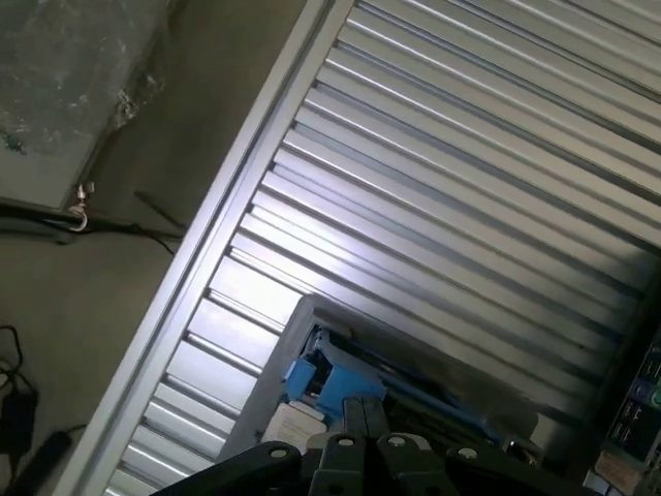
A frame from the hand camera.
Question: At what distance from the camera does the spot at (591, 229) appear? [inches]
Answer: 13.2 inches

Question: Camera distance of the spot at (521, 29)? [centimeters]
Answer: 34.6 centimeters

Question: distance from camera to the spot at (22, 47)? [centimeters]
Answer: 89.8 centimeters

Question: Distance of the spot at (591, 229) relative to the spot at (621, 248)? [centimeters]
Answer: 2.9 centimeters

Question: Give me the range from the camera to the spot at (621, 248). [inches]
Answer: 13.1 inches

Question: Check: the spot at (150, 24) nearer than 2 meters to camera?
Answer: yes

